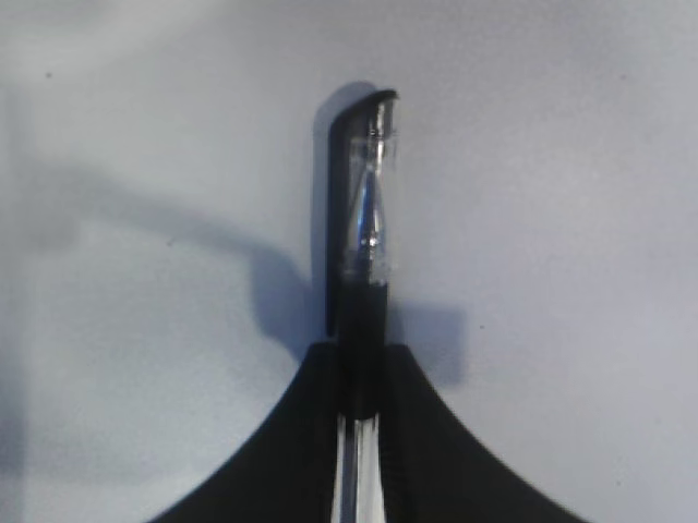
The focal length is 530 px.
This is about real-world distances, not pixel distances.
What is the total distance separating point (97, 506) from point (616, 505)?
5.00 inches

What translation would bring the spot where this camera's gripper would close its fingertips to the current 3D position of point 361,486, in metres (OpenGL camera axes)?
(0.001, -0.025, -0.006)

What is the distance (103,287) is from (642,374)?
0.399ft

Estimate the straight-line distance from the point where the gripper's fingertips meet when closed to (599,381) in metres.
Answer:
0.06

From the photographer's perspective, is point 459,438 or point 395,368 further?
point 395,368

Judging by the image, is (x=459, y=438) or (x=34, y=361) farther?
(x=34, y=361)

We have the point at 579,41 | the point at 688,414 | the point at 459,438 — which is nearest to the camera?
the point at 459,438

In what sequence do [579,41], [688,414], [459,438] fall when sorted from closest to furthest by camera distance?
[459,438] → [579,41] → [688,414]

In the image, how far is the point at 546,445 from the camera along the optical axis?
0.13m

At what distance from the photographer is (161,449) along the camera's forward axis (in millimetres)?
122

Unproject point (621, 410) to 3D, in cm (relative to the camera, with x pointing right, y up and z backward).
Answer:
(6.5, -4.0, -12.9)

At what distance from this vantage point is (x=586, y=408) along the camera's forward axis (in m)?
0.13

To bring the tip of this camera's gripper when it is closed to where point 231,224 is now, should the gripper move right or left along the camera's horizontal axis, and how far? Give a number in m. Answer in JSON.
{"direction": "left", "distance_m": 0.026}

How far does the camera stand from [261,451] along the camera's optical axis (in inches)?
3.04

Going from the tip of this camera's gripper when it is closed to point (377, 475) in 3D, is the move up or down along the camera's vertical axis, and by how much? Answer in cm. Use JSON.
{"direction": "down", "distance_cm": 2.3}

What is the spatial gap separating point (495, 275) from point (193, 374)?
0.07 m

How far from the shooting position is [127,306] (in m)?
0.11

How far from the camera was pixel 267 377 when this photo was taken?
0.12 m

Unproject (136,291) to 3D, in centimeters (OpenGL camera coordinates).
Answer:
(-4.3, -1.0, -11.0)

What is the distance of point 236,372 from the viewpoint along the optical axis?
118 mm

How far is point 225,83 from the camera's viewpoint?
0.10 m

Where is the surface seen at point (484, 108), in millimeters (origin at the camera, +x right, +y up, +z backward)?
(26, 26, -105)

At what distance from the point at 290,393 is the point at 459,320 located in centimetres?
4.3

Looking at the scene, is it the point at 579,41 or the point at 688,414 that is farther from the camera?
the point at 688,414

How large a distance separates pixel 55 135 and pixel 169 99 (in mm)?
22

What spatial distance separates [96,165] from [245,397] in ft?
0.19

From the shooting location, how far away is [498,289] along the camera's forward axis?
0.383ft
